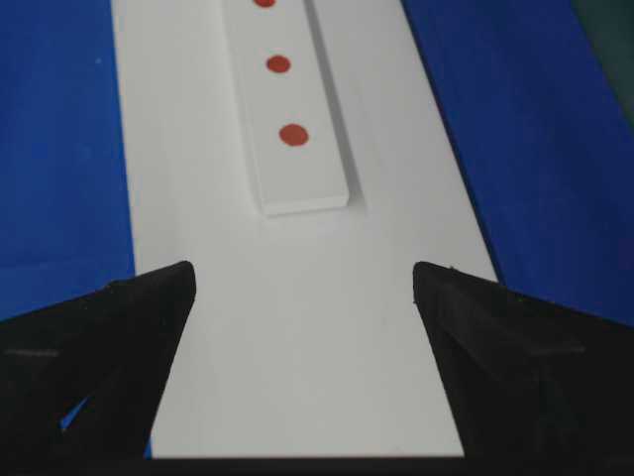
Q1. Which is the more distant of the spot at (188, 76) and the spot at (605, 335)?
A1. The spot at (188, 76).

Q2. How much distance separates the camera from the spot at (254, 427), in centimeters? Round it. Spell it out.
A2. Thirty-five centimetres.

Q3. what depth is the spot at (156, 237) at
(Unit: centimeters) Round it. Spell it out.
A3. Forty centimetres.

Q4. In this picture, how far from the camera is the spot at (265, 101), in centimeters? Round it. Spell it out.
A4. Forty-three centimetres.

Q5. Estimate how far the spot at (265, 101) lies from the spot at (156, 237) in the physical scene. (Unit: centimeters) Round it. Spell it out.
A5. Twelve centimetres.

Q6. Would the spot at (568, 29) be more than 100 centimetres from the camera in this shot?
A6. No.

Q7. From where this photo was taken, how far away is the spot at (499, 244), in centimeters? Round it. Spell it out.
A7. Forty-one centimetres.

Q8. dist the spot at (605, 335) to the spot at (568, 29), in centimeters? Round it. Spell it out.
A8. Forty-eight centimetres.

